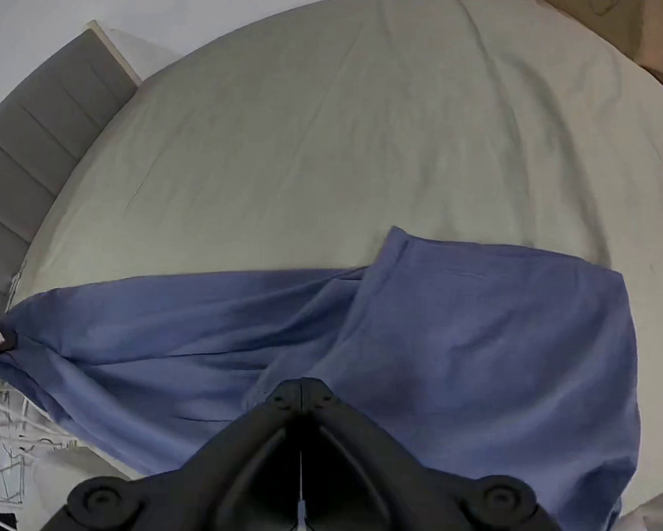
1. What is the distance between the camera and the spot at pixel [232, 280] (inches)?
9 inches.
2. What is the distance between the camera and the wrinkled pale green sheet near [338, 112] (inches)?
12 inches.
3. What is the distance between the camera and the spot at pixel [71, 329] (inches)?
10 inches.
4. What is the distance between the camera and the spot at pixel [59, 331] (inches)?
10 inches.
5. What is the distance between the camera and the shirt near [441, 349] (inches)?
6 inches.
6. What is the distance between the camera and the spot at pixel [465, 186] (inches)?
8 inches.
